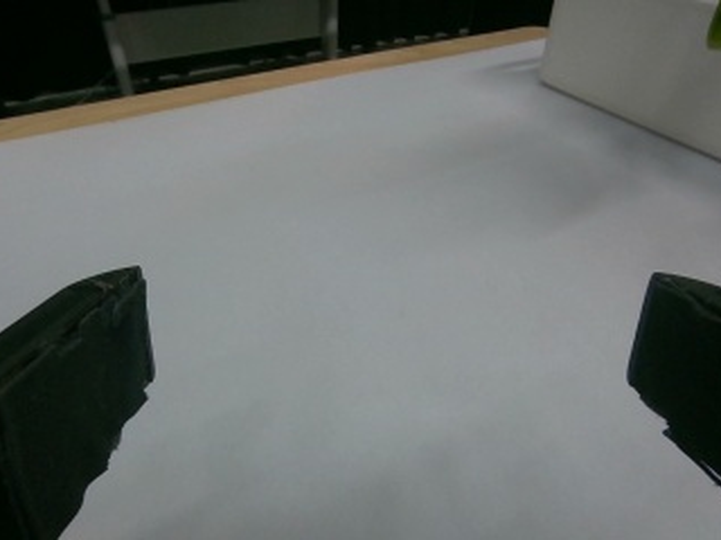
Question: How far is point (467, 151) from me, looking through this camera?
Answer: About 14.2 inches.

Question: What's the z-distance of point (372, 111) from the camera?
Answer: About 16.1 inches.

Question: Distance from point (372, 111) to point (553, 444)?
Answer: About 12.0 inches.

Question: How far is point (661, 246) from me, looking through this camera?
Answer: About 11.2 inches.

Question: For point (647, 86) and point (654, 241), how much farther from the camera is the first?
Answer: About 3.8 inches.

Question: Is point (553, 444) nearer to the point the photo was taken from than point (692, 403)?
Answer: No.

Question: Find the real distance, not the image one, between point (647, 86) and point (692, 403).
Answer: About 15.1 inches.

